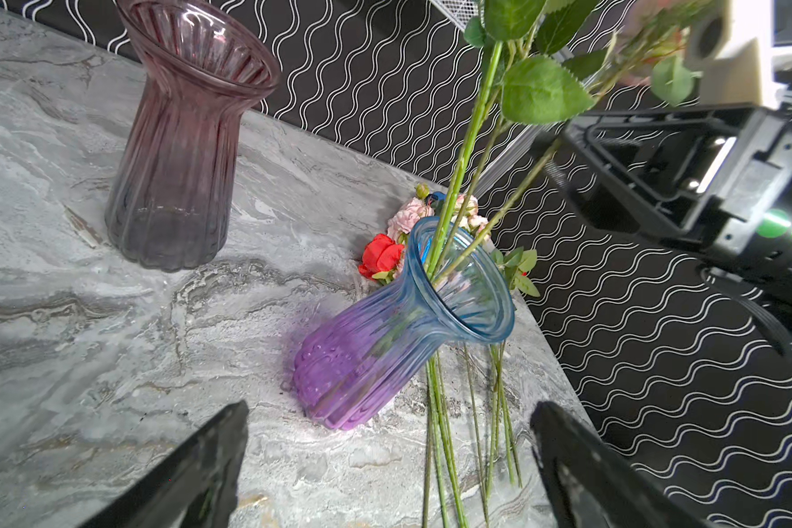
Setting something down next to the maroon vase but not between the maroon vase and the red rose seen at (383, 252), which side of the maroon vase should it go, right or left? left
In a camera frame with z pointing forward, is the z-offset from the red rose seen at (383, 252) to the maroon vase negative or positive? negative
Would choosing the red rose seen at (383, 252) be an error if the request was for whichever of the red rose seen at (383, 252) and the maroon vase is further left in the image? yes
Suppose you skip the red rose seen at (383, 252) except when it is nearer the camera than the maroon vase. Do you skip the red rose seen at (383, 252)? yes
